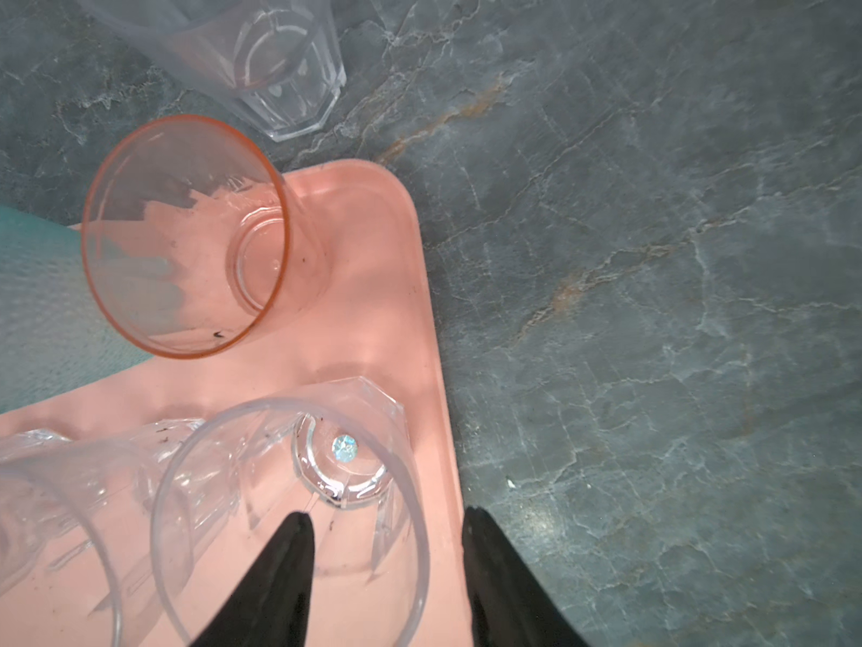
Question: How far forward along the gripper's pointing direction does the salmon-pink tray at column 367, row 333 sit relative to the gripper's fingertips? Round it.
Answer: 10 cm or so.

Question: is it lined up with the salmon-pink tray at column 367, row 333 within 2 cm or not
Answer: Yes

